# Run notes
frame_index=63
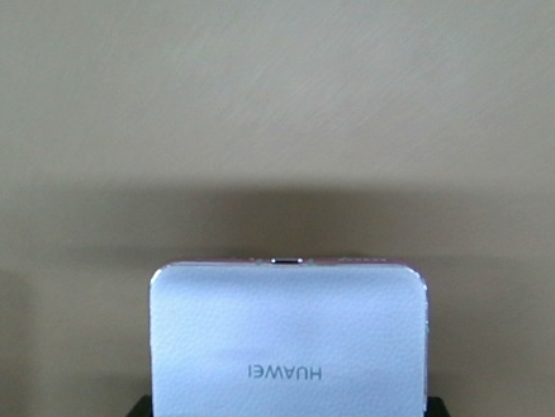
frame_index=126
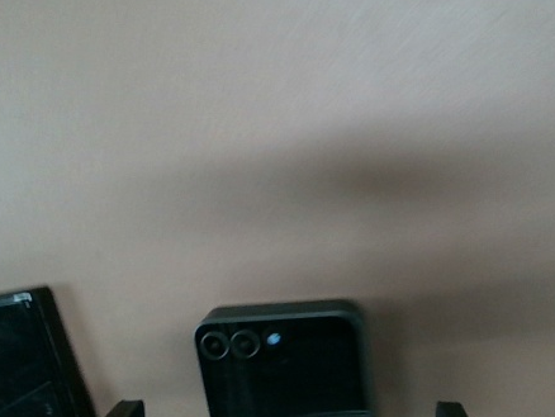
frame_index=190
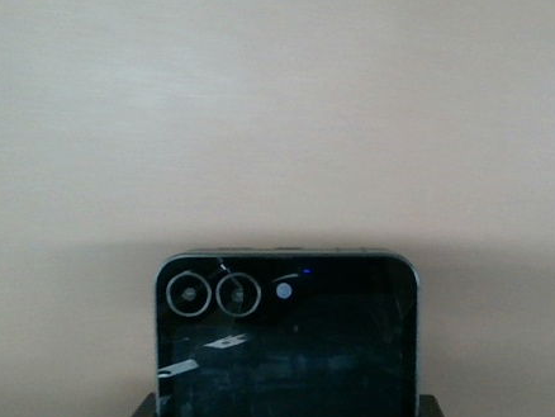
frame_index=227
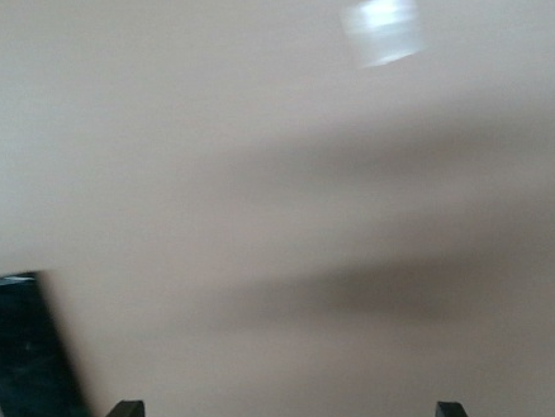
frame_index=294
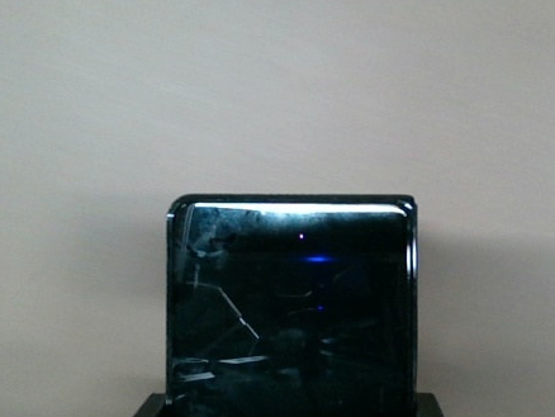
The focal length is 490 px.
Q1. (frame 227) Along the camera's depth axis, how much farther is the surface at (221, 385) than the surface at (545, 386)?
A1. Just about 6.1cm.

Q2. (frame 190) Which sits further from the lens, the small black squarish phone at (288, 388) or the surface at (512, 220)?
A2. The surface at (512, 220), by depth.

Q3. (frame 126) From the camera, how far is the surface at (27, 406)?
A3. Around 24.8cm.

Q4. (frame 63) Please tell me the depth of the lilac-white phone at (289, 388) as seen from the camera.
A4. Close to 12.4cm.

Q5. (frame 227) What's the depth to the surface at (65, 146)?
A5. Around 30.9cm.

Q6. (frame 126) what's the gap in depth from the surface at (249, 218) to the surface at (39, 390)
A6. 3.4cm behind.

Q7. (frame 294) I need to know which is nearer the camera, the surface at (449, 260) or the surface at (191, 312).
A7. The surface at (191, 312) is nearer.

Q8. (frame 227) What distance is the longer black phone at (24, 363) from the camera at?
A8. Looks like 35.5cm.

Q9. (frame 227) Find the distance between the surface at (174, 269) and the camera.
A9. Close to 31.2cm.

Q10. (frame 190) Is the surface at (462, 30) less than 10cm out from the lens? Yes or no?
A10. No

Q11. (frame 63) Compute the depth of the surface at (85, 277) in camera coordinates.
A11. Depth: 18.0cm.

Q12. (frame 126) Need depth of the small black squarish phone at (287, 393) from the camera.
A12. It's about 21.0cm away.

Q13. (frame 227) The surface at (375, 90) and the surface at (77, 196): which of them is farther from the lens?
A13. The surface at (77, 196) is further.

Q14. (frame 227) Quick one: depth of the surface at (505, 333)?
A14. Approximately 26.4cm.

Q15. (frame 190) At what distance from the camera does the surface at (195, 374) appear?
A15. 13.1cm.

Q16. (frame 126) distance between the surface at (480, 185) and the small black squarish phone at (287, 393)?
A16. Roughly 11.8cm in a straight line.

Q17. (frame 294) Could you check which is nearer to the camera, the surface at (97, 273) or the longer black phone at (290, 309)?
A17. The longer black phone at (290, 309), I think.

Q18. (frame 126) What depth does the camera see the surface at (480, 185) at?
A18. Somewhere near 18.5cm.

